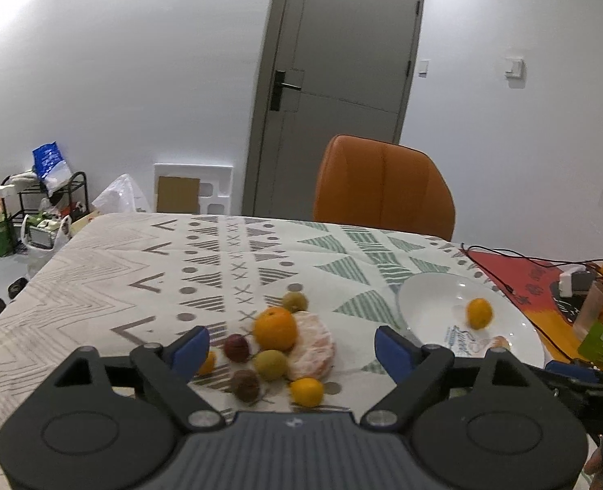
The picture puts the point at (205, 190) at a depth of 1656 millimeters.
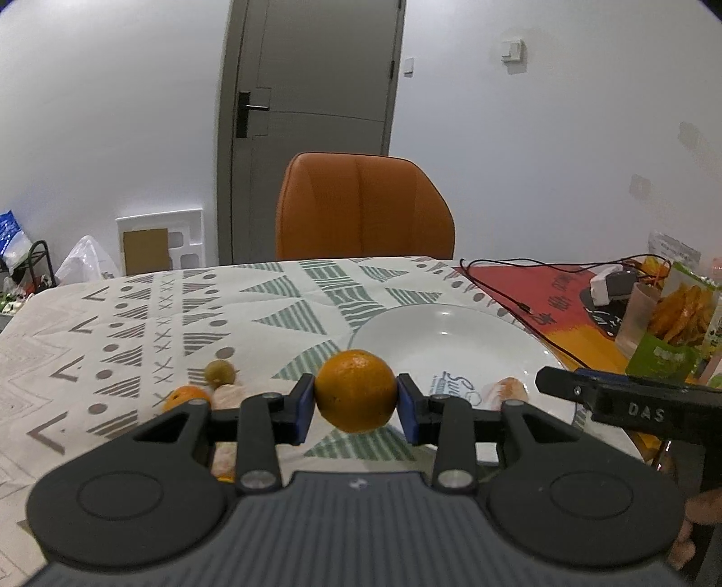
The picture puts the point at (386, 557) at a depth of 40 millimeters.
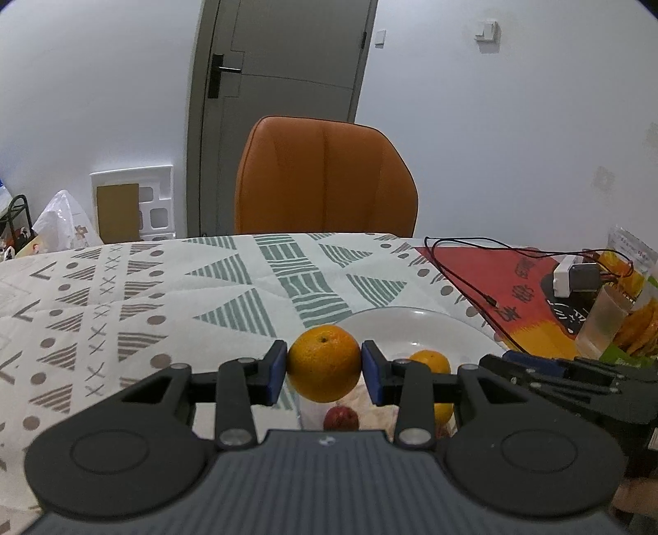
The picture puts the point at (495, 166) at a depth of 823 millimeters.
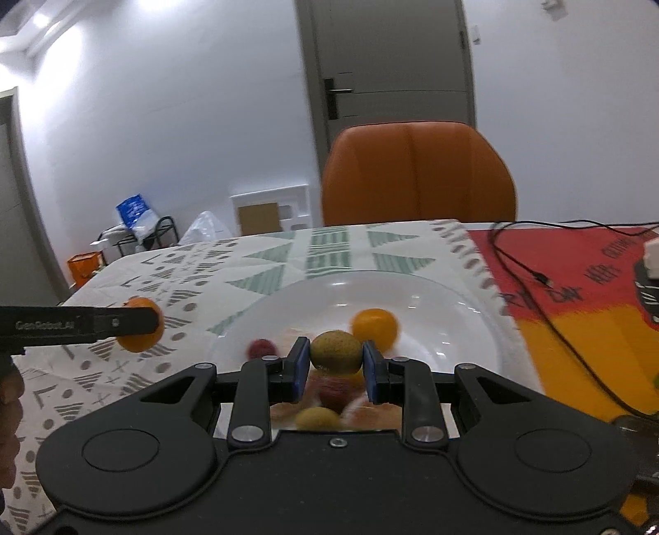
The picture puts the point at (194, 82) at a depth of 1383 millimeters.
